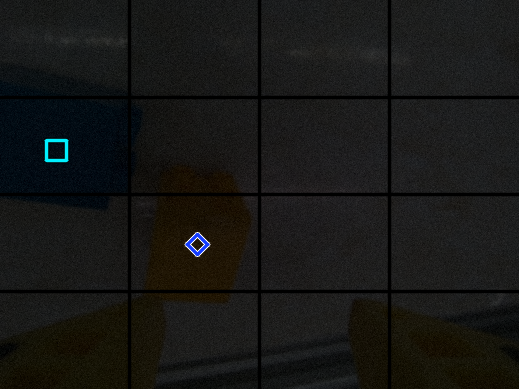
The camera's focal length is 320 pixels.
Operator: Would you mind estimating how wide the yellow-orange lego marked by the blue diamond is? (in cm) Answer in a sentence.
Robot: The yellow-orange lego marked by the blue diamond is roughly 3.0 cm across.
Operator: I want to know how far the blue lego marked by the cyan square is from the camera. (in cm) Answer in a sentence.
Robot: Looking through the camera, the blue lego marked by the cyan square is about 8.5 cm away.
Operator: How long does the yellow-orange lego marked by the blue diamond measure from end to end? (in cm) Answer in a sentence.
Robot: At its longest, the yellow-orange lego marked by the blue diamond measures roughly 4.9 cm.
